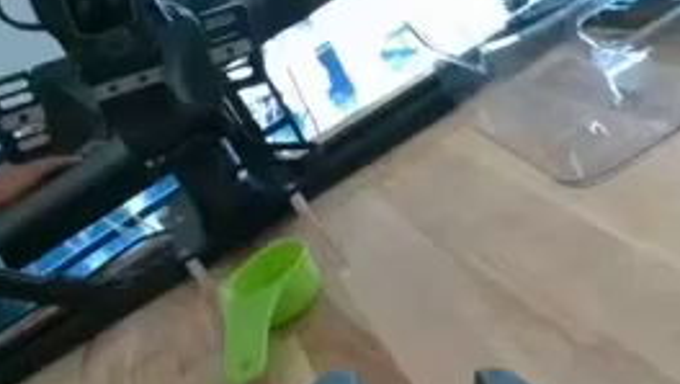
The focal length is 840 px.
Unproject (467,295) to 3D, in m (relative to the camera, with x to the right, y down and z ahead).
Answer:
(0.073, 0.059, 0.473)

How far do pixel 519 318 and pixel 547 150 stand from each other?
7.64 inches

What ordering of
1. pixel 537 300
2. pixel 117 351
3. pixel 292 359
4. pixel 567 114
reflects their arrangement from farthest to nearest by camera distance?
pixel 117 351 → pixel 567 114 → pixel 292 359 → pixel 537 300

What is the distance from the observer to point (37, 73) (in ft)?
1.797

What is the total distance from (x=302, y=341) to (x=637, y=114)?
0.884 feet

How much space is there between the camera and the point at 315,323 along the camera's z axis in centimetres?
53.8

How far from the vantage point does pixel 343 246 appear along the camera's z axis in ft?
2.056

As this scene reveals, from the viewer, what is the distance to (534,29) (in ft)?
2.604

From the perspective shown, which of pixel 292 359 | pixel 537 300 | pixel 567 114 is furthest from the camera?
pixel 567 114

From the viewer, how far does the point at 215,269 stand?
731 millimetres

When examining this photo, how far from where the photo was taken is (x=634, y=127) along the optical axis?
0.545 meters

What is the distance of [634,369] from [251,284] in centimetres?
30.7

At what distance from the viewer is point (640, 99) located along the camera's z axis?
583 millimetres

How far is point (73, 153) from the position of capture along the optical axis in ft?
1.795

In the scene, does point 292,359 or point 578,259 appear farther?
point 292,359

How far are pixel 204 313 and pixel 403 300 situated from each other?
0.208m

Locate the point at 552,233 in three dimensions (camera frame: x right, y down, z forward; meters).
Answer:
(0.124, 0.025, 0.485)

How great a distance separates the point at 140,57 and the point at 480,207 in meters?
0.249

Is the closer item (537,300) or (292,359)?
(537,300)

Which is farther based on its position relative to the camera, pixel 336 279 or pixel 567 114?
pixel 567 114

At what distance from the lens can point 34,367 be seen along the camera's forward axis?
29.02 inches

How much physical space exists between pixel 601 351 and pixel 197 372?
11.67 inches

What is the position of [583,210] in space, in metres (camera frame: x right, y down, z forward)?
(0.144, 0.011, 0.492)
